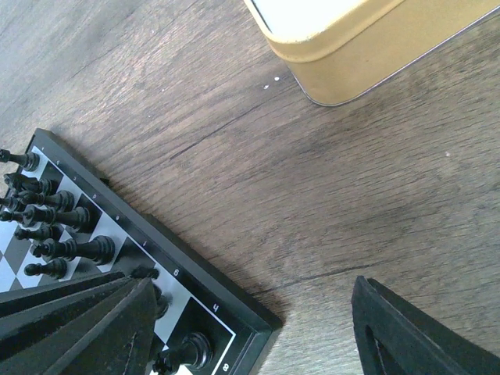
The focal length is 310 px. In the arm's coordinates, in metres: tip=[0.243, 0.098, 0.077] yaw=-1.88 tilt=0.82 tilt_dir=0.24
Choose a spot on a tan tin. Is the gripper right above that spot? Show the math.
Tan tin: pixel (337, 62)
Going straight down, the gripper lands at: (318, 284)
Offset right in the image ~ 0.025 m
Offset up in the image ~ 0.093 m
Image right, in the arm's axes = (cos(yaw), sin(yaw)) = (cos(-1.88), sin(-1.88)) = (-0.304, -0.953)
Image up, in the arm's axes = (-sin(yaw), cos(yaw)) = (0.953, -0.304)
Move = offset right * image right + offset up * image up = 0.025 * (-0.304, -0.953) + 0.093 * (0.953, -0.304) = (0.081, -0.052) m
Goal = tip + move = (0.243, 0.098) + (0.081, -0.052) = (0.324, 0.046) m
Length of the move = sqrt(0.081**2 + (-0.052)**2) = 0.096 m
Lined up (within 0.02 m)? 0.096 >= 0.02, so no
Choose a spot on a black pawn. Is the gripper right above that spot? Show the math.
Black pawn: pixel (56, 269)
Going straight down, the gripper lands at: (318, 284)
Offset right in the image ~ -0.183 m
Offset up in the image ~ 0.005 m
Image right, in the arm's axes = (cos(yaw), sin(yaw)) = (cos(-1.88), sin(-1.88)) = (-0.304, -0.953)
Image up, in the arm's axes = (-sin(yaw), cos(yaw)) = (0.953, -0.304)
Move = offset right * image right + offset up * image up = -0.183 * (-0.304, -0.953) + 0.005 * (0.953, -0.304) = (0.060, 0.173) m
Goal = tip + move = (0.243, 0.098) + (0.060, 0.173) = (0.303, 0.271) m
Length of the move = sqrt(0.060**2 + 0.173**2) = 0.183 m
Lined up (within 0.02 m)? 0.183 >= 0.02, so no
